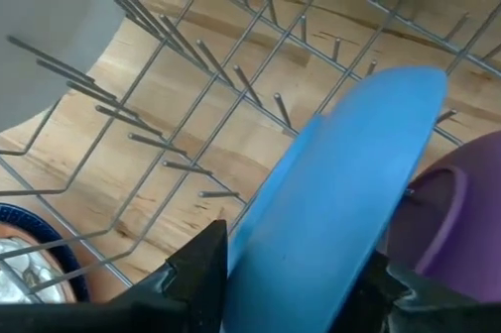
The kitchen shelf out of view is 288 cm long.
offset fingertips→the blue plate at pixel (321, 218), gripper frame, all three axes
Your fingertips get to the blue plate at pixel (321, 218) if you move the hand 0.012 meters right, 0.014 meters up and 0.017 meters back.
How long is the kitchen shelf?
The kitchen shelf is 288 cm long.
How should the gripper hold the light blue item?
Gently, by its rim.
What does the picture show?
A gripper's black jaws are at a light blue dish over a metal wire rack on a wooden surface, with a purple item and a pale dish nearby.
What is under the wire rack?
A wooden surface.
